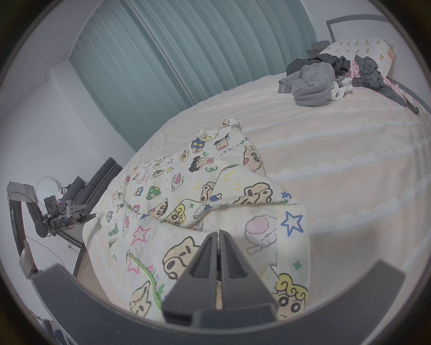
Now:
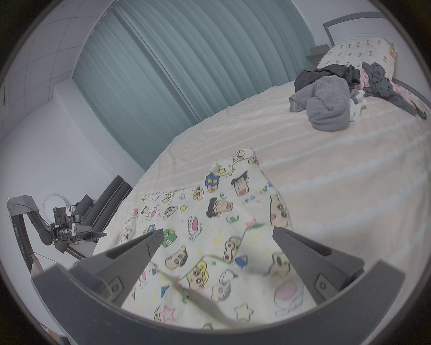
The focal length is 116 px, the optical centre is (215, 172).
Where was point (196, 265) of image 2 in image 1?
[175, 209]
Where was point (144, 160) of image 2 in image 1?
[136, 142]
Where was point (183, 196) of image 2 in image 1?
[170, 160]
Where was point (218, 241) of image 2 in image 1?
[197, 188]
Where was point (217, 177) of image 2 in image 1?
[203, 142]
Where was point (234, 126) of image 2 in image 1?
[226, 105]
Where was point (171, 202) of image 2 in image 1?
[160, 167]
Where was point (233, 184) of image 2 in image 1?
[215, 144]
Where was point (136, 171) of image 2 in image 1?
[127, 152]
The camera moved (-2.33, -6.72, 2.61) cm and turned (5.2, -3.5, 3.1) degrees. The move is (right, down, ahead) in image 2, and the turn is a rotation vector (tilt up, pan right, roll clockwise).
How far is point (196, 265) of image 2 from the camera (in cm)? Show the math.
In image 1: (175, 209)
Lens distortion: too large to triangulate
Depth ≈ 15.9 cm
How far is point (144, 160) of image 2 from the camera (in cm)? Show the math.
In image 1: (136, 142)
Lens distortion: too large to triangulate
Depth ≈ 204.9 cm
